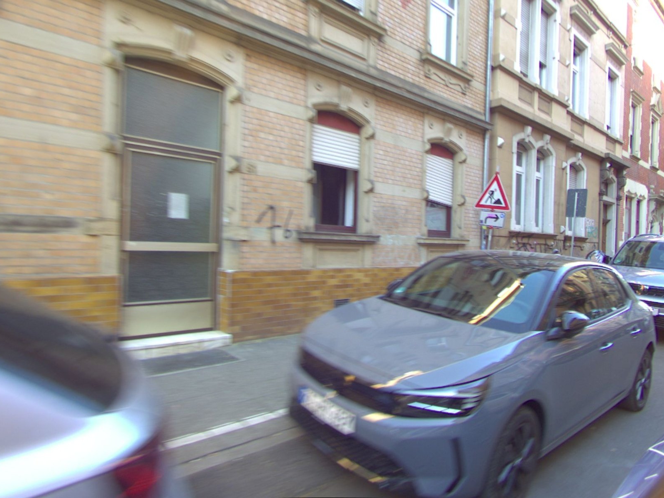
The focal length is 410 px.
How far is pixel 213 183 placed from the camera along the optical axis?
17.8 feet

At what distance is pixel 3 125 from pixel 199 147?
6.42 ft

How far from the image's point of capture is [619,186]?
15.6 metres

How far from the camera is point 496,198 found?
8731mm

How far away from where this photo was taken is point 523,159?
10931 mm

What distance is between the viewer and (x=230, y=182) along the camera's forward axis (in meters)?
5.38

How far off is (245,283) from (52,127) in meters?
2.66

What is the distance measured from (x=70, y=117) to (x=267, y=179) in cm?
237

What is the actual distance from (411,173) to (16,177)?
595 cm

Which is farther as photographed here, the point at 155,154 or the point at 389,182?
the point at 389,182

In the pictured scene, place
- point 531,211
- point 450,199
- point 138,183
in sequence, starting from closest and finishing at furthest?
point 138,183
point 450,199
point 531,211

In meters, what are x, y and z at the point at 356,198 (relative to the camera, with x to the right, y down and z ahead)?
(0.42, -0.83, 7.10)

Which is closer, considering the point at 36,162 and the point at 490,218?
the point at 36,162

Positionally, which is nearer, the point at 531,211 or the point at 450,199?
the point at 450,199

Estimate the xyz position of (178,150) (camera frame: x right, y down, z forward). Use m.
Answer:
(-1.89, -1.17, 5.06)

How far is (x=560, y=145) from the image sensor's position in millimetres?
11616

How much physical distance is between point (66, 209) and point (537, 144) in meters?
10.6

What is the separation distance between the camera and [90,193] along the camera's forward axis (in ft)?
14.3

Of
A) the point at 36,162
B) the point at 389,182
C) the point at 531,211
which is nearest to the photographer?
the point at 36,162

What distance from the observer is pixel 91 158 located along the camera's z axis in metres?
4.35

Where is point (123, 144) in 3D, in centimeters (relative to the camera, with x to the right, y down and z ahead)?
(-237, -115, 467)

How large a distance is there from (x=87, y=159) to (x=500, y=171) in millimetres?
7504

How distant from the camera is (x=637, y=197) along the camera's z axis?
694 inches
